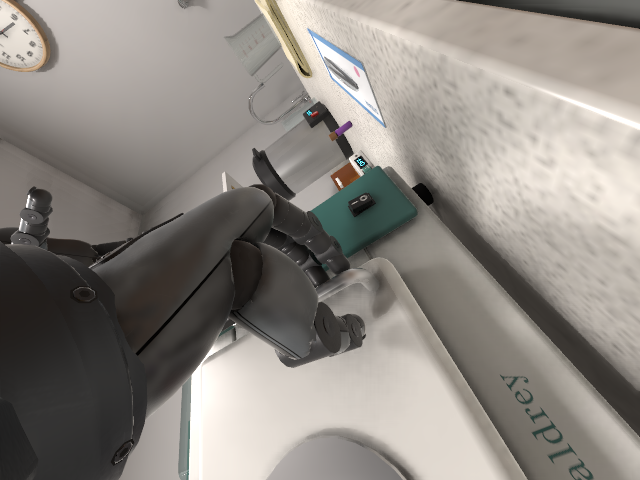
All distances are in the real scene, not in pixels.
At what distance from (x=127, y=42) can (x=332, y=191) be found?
4.392 feet

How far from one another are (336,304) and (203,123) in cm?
186.0

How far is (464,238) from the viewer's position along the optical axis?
267 millimetres

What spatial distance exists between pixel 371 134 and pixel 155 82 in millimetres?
1645

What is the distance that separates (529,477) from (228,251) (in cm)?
19.2

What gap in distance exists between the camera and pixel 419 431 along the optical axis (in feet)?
0.45

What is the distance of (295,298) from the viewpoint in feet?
0.30

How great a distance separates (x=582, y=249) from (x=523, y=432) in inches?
4.22

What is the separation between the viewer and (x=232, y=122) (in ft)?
5.66

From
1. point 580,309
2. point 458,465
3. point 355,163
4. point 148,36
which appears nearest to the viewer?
point 458,465

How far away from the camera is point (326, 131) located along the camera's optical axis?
749 millimetres

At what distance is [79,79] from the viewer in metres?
1.35

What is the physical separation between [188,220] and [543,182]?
5.68 inches

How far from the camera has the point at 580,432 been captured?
0.13 m

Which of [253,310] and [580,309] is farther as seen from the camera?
[580,309]

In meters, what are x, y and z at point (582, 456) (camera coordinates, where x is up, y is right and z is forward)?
(-0.109, 0.133, 0.129)

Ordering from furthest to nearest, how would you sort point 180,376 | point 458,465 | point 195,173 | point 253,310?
point 195,173
point 458,465
point 253,310
point 180,376

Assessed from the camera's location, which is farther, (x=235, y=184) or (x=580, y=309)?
(x=235, y=184)

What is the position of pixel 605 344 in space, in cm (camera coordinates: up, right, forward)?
(-5.8, 15.9, 14.2)

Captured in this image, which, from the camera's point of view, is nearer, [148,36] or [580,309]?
[580,309]

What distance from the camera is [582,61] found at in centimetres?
8.3

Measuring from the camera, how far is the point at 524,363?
0.512ft

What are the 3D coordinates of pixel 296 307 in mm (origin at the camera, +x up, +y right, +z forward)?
(-24, -9, 93)
